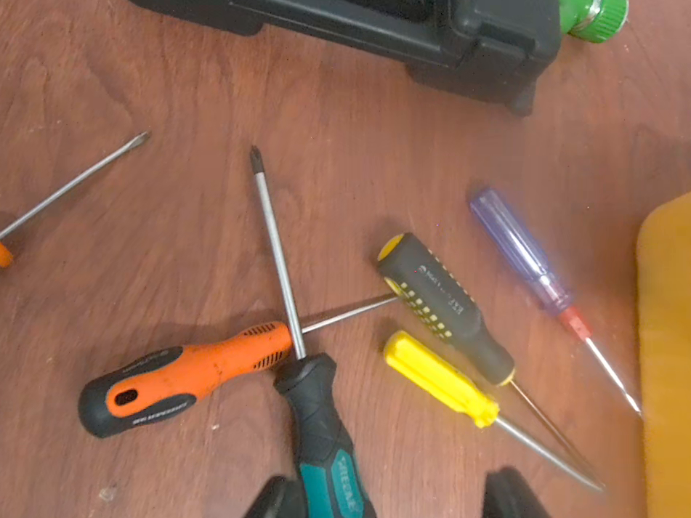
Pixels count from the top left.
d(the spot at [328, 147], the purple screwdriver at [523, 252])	12.8 cm
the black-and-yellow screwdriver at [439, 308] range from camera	24.8 cm
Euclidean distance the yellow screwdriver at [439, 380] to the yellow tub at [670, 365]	14.7 cm
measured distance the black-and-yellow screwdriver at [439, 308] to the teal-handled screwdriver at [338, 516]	9.7 cm
